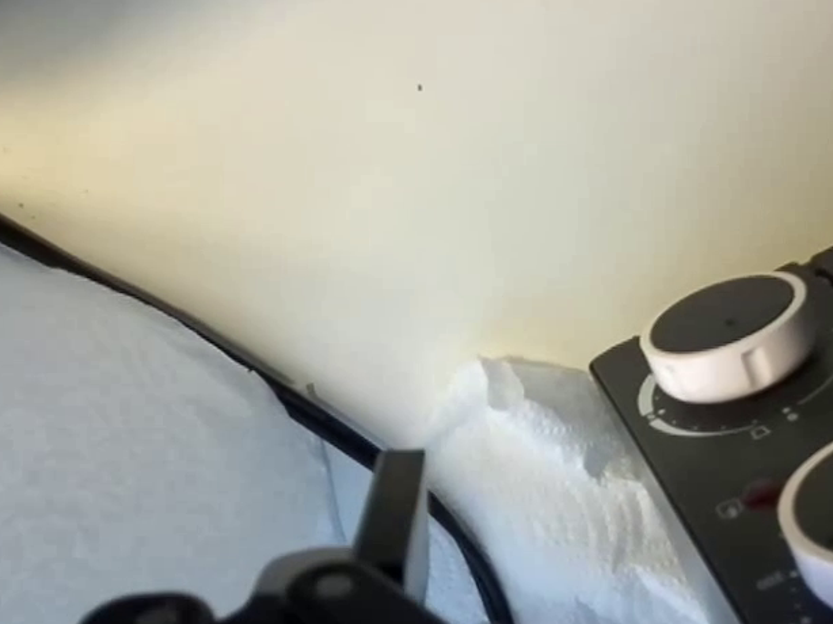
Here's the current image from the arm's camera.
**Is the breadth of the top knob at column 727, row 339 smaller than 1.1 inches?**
No.

